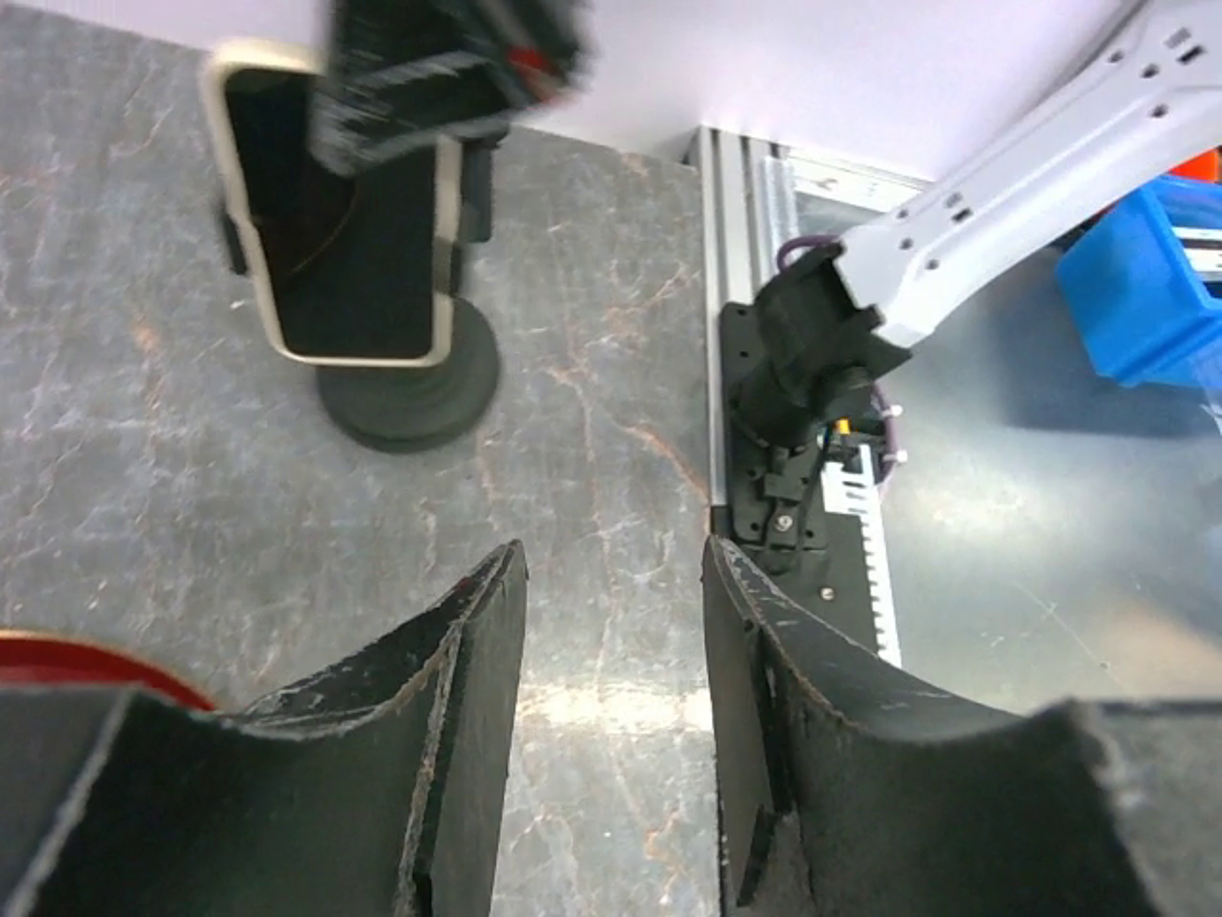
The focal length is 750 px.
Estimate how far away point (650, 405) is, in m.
0.53
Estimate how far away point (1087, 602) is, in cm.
55.1
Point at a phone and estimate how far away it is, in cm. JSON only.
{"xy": [354, 266], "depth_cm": 30.7}
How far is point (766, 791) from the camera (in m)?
0.08
